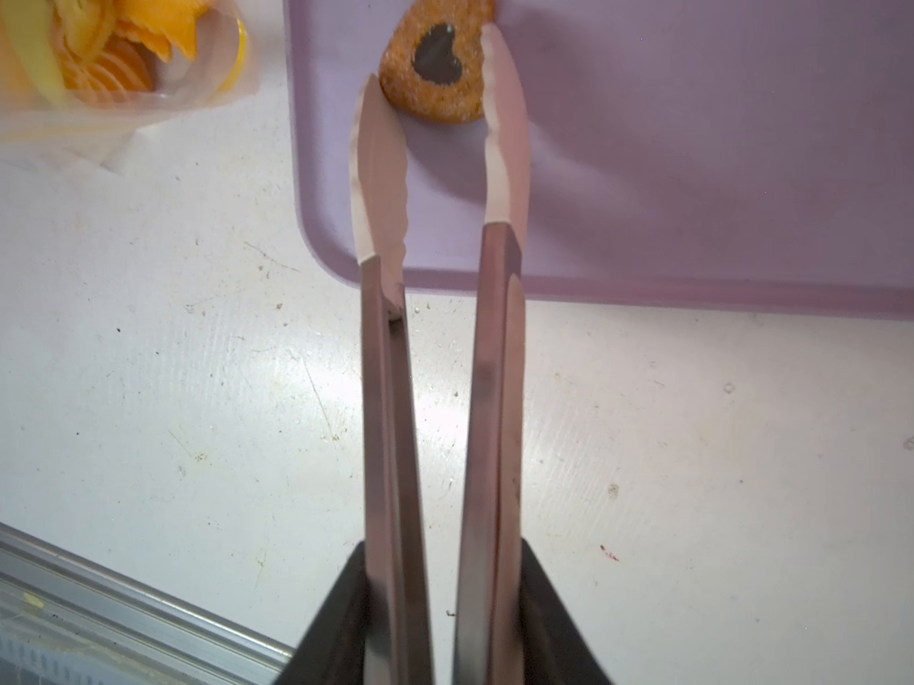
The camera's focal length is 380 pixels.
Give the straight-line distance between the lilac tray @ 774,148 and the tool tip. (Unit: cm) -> 18.7
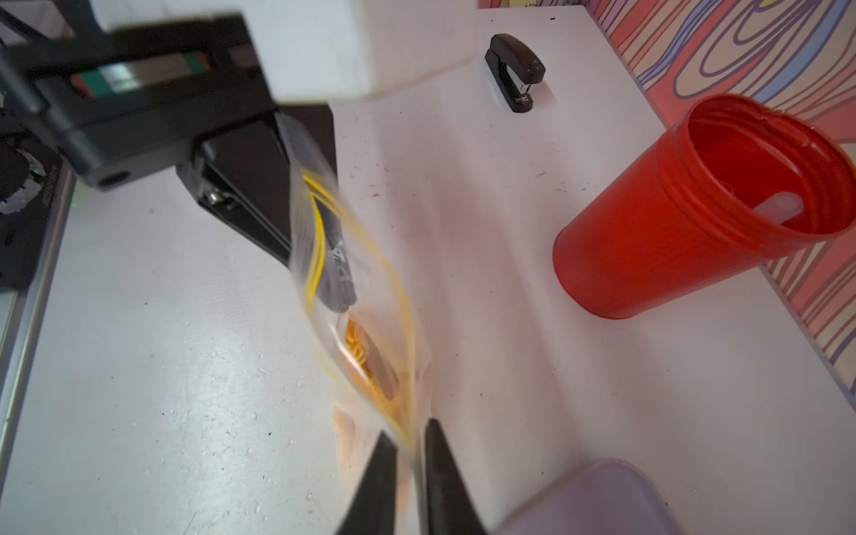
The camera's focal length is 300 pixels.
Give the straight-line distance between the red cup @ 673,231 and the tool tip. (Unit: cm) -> 21.3
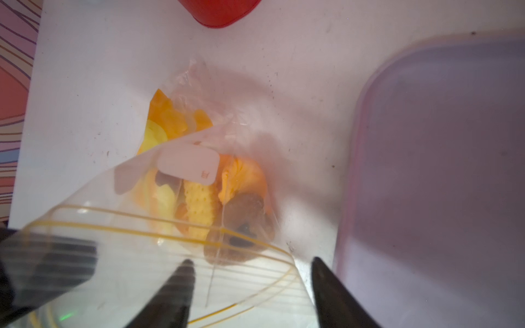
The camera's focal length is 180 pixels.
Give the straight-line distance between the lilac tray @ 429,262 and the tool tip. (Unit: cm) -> 10.9
